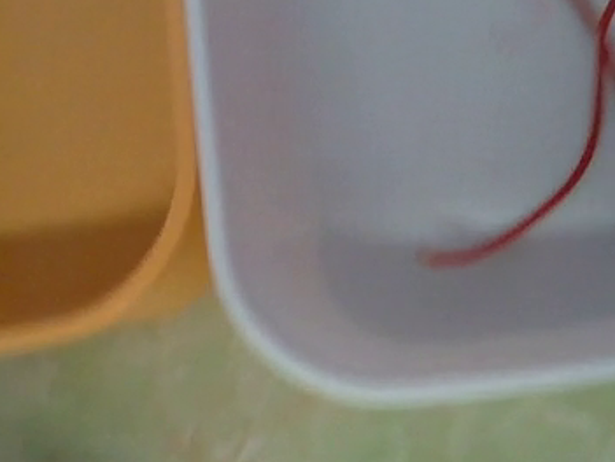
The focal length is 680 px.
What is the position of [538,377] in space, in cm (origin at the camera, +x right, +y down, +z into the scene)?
(5.7, 3.6, 16.1)

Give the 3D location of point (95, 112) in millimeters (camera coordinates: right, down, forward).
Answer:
(-83, -46, 286)

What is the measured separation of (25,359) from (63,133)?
0.299ft

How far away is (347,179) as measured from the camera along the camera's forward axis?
0.819 ft

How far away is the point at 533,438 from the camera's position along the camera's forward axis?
21.8 cm

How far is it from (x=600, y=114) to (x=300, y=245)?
0.113m

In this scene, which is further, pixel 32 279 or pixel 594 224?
pixel 32 279

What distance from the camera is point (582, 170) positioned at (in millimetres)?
228

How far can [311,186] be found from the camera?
0.821ft

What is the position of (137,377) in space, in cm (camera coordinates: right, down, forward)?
(-6.4, 5.6, 26.2)

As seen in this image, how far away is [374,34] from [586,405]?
0.153 meters

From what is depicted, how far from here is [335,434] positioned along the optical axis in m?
0.237

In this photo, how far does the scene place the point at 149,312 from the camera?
0.236 meters

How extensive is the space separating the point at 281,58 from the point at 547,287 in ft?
0.417

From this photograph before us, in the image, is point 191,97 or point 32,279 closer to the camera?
point 191,97

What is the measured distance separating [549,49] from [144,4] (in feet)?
0.523

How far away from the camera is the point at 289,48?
0.263 meters

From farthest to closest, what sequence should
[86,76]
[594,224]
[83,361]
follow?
[86,76]
[83,361]
[594,224]

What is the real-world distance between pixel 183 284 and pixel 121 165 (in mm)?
75

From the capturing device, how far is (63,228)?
0.280 metres

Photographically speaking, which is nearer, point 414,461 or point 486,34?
point 414,461

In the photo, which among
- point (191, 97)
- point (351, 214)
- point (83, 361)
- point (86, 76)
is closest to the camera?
point (191, 97)

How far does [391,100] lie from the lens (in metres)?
0.252
